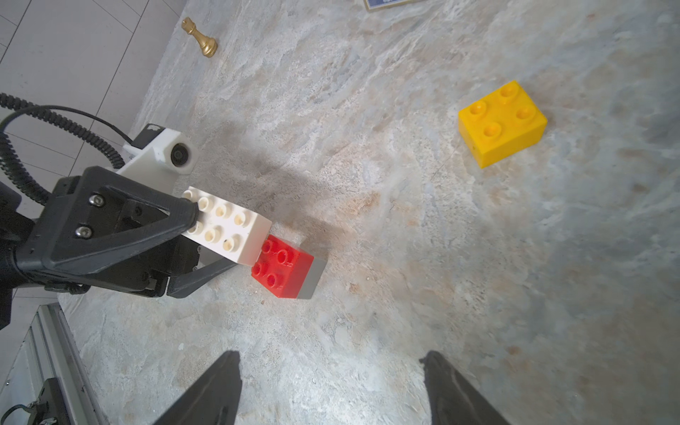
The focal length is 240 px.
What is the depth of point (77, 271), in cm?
15.3
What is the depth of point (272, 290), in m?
0.16
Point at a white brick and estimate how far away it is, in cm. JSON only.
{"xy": [227, 224], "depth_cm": 15.5}
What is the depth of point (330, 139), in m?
0.22
